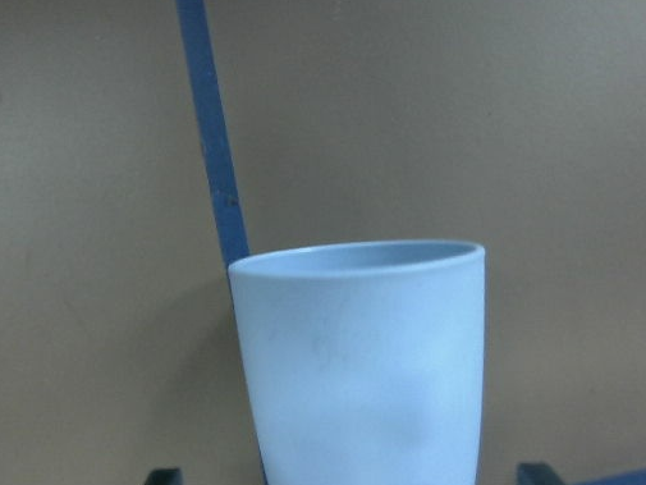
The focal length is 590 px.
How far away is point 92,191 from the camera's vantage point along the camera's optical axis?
0.205m

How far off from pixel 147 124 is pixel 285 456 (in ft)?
0.401

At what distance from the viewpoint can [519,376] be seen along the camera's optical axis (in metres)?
0.233

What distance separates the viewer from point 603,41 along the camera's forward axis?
24.0cm

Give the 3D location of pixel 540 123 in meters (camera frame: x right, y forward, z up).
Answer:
(0.084, 0.235, 0.046)

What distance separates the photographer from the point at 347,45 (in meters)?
0.222

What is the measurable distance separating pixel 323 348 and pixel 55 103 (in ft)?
0.425

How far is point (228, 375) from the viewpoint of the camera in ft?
0.698

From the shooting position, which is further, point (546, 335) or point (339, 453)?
point (546, 335)

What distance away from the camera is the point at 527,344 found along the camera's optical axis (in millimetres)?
233

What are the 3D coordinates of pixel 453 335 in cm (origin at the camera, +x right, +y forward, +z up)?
(3.5, 16.2, -2.5)

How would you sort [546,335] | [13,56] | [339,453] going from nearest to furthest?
[339,453], [13,56], [546,335]

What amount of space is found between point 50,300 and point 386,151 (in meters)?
0.132

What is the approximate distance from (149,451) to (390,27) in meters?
0.178

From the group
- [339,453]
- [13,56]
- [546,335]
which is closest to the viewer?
[339,453]

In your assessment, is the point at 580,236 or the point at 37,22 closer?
the point at 37,22

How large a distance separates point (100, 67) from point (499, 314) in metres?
0.172

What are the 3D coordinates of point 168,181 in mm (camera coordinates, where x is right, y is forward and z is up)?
(-55, 210, 22)

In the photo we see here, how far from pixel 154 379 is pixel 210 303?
1.32 inches

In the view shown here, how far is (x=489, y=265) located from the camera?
231 millimetres

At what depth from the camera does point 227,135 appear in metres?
0.214

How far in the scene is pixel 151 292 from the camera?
20.8 cm

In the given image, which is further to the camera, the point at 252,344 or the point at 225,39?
the point at 225,39
